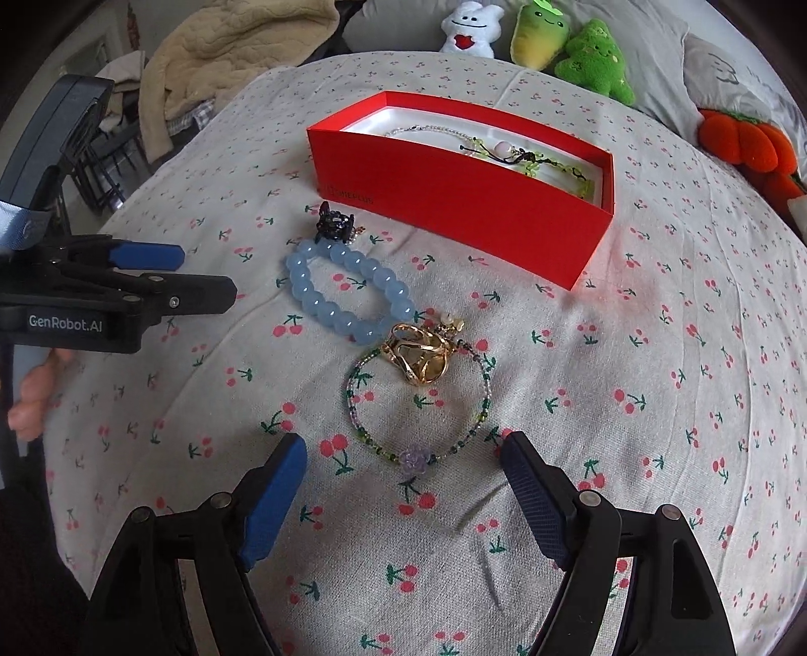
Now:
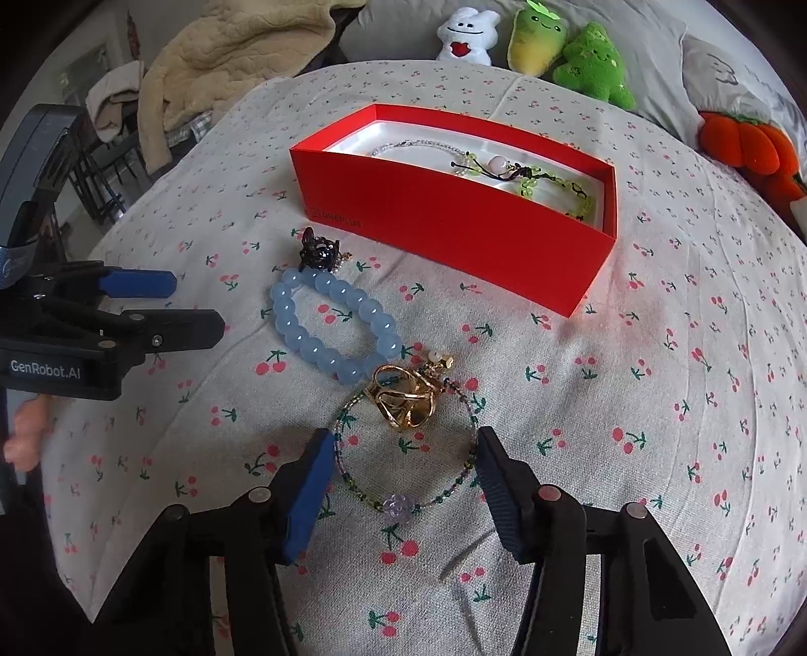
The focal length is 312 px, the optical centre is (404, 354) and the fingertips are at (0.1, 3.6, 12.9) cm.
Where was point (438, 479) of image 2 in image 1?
[453, 432]
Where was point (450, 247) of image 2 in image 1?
[458, 223]
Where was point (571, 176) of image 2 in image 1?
[572, 162]
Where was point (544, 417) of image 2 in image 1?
[550, 377]
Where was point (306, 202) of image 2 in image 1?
[320, 180]
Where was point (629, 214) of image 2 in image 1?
[626, 201]
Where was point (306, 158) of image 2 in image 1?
[323, 138]
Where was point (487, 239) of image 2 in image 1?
[494, 214]
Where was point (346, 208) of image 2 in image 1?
[359, 186]
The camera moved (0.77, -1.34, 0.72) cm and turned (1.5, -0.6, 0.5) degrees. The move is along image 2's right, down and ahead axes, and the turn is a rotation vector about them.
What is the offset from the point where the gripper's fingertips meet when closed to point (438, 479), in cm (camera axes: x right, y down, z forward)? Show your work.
Match in image 1: (453, 432)
Lens distortion: too large to triangulate
Estimated depth ≈ 10.9 cm
Right of the camera ≈ 1.3 cm
Down from the camera ≈ 4.6 cm
From the fingertips = (right, down, depth) − fingertips = (1.3, 4.6, 10.9) − (0.1, 3.6, 12.9) = (1.2, 1.0, -2.0) cm
If I closed now, would that point be between the fingertips? yes
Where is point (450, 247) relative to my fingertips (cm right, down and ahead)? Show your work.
Match in image 1: (458, 223)
Lens distortion: too large to triangulate
Estimated depth ≈ 15.2 cm
Right of the camera ≈ 2.3 cm
Down from the camera ≈ -5.5 cm
From the fingertips = (right, down, depth) − fingertips = (2.3, -5.5, 15.2) − (0.1, 3.6, 12.9) = (2.2, -9.1, 2.3) cm
If I closed now, would that point be between the fingertips? no
